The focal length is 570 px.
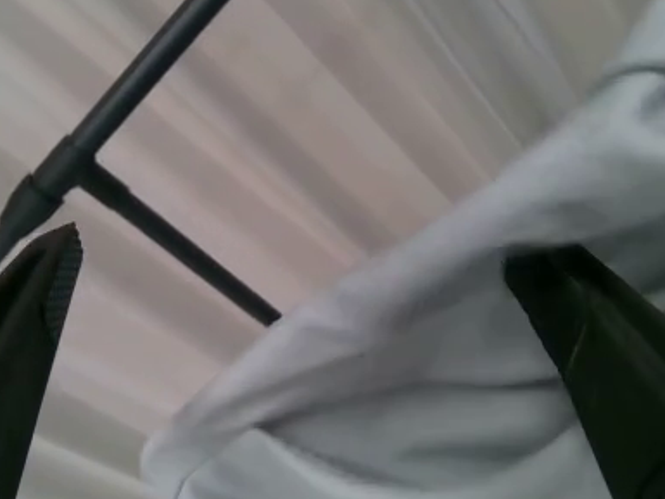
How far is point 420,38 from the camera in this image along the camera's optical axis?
1148 mm

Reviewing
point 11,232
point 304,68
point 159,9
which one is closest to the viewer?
point 11,232

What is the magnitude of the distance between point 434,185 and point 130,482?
101.4 centimetres

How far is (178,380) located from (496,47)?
1.00 metres

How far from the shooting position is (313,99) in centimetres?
111.3

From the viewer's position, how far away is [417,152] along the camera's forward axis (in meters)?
1.26

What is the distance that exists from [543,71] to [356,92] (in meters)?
0.44

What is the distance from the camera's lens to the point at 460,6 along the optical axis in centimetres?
115.2

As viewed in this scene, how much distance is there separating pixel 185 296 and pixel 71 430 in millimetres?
410

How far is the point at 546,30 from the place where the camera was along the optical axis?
4.117ft

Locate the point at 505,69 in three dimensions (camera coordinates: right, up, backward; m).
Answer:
(0.358, 0.382, -1.259)

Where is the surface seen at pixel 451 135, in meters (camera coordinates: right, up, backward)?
(0.252, 0.249, -1.284)

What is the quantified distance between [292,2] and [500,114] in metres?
0.55

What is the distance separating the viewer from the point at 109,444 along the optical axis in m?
1.24

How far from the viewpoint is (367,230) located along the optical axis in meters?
1.28

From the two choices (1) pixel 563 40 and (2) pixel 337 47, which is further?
(1) pixel 563 40

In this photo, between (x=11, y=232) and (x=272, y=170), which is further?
(x=272, y=170)

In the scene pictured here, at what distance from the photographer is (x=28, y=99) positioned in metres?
0.88

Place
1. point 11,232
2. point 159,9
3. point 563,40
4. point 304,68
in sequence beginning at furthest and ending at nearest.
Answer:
1. point 563,40
2. point 304,68
3. point 159,9
4. point 11,232

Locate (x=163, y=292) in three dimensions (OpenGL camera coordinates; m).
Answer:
(-0.367, -0.094, -1.162)

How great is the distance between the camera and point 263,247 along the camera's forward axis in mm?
1207

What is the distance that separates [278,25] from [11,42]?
461mm

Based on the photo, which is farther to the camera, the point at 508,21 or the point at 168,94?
the point at 508,21
